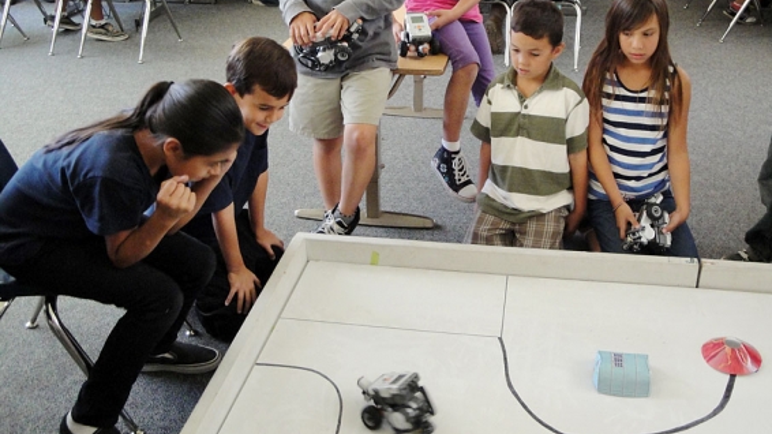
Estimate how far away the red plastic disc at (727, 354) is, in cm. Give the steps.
Edges: (700, 350), (762, 362)
Actual size: about 10.2 cm
Size in pixels = sqrt((762 - 700)^2 + (362 - 350)^2) = 63 px
Focal length: about 760 px
Depth = focal length * actual size / size in pixels = 760 * 10.2 / 63 = 123.0 cm
